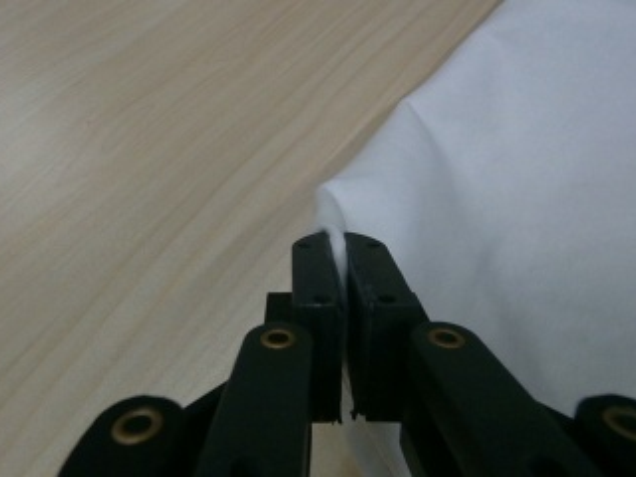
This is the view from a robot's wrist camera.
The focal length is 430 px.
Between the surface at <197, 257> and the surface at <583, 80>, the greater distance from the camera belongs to the surface at <583, 80>.
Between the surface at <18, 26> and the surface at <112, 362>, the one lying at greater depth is the surface at <18, 26>.
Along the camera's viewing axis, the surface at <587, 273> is 17.6 centimeters out.
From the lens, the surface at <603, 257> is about 17.8 centimeters away.
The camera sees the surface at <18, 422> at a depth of 15.6 centimeters.
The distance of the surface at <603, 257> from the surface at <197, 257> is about 16.7 centimeters.
